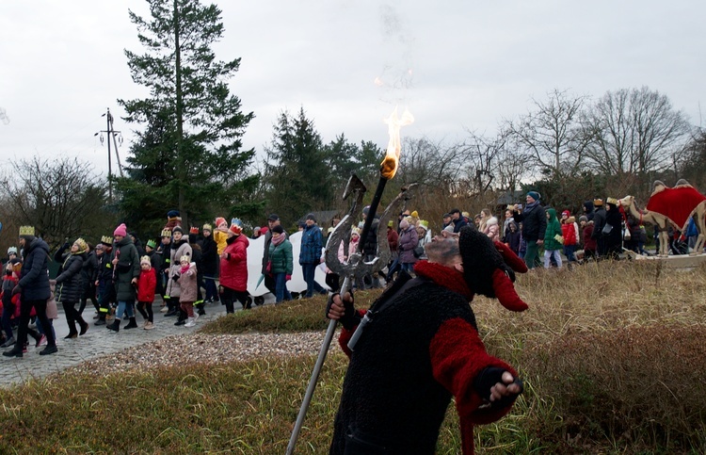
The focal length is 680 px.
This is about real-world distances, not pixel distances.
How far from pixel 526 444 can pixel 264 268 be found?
9889mm

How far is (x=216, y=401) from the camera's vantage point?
6.05 m

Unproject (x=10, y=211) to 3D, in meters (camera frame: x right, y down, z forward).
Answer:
(-14.79, -0.69, 29.28)

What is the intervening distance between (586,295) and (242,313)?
573 centimetres

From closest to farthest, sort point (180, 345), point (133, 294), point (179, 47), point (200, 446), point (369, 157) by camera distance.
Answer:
1. point (200, 446)
2. point (180, 345)
3. point (133, 294)
4. point (179, 47)
5. point (369, 157)

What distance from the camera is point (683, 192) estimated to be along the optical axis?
41.7 ft

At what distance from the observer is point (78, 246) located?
11719mm

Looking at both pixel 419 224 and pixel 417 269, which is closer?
pixel 417 269

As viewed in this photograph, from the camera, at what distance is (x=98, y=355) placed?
31.2ft

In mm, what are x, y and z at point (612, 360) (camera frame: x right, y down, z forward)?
(1910, 978, 4988)

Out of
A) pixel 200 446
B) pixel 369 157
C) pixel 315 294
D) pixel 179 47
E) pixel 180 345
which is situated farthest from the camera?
pixel 369 157

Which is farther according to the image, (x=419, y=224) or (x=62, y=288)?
(x=419, y=224)

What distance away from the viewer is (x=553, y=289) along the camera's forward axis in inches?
352

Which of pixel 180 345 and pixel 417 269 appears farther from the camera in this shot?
pixel 180 345

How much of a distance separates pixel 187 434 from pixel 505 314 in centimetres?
378

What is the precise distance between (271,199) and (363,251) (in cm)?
3484

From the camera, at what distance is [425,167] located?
31078mm

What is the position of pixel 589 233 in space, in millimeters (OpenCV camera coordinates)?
(5686, 136, 16266)

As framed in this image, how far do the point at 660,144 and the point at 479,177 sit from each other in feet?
73.7

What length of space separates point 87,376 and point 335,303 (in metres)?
4.92

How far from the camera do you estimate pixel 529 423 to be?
4.82 m

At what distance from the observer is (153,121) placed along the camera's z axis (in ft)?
97.2

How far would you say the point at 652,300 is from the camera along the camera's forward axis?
24.6 feet
